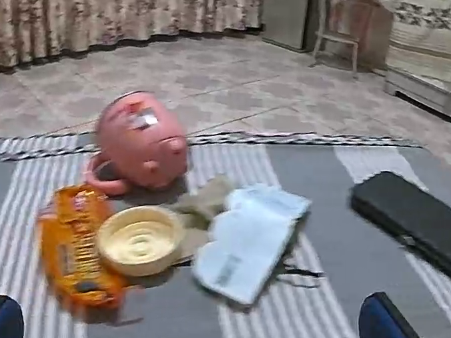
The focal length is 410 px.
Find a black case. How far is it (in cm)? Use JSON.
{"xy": [423, 225], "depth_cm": 33.0}
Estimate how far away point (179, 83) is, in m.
2.016
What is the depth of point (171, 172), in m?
0.369
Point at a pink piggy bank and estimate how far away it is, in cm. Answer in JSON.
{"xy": [142, 143], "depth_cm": 35.3}
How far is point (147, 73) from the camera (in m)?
2.122
